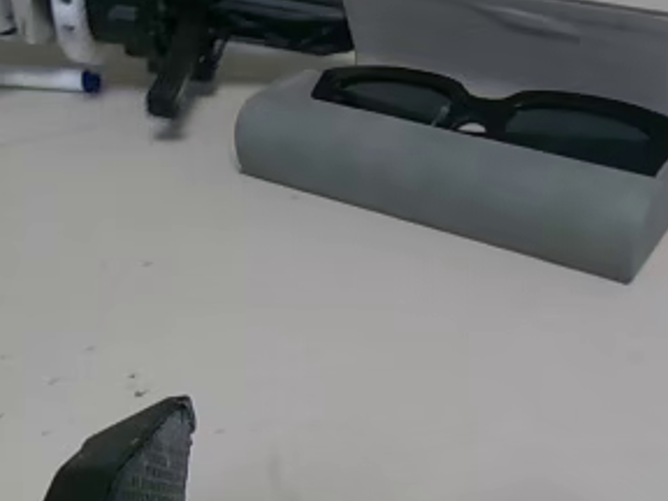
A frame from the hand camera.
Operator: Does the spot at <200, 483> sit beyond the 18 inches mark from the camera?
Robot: no
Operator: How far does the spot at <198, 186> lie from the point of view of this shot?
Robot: 14 inches
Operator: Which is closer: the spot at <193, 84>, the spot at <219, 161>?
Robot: the spot at <219, 161>
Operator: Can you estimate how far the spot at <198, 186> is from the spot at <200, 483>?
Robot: 6 inches
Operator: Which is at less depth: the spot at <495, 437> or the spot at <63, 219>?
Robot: the spot at <495, 437>
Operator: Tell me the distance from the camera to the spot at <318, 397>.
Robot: 10 inches
